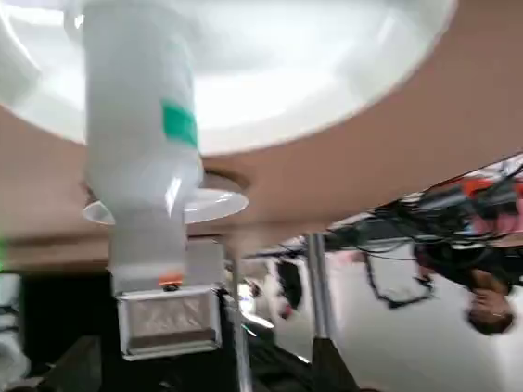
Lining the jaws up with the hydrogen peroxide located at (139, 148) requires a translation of 2.4 cm left and 8.2 cm up.
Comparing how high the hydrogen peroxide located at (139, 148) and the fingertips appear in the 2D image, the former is higher.
